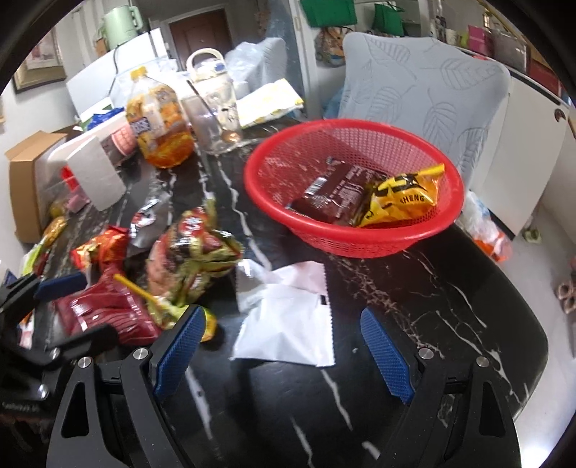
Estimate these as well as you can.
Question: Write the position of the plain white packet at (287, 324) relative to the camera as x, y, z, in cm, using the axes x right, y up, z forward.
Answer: (0.2, -4.5, 12.3)

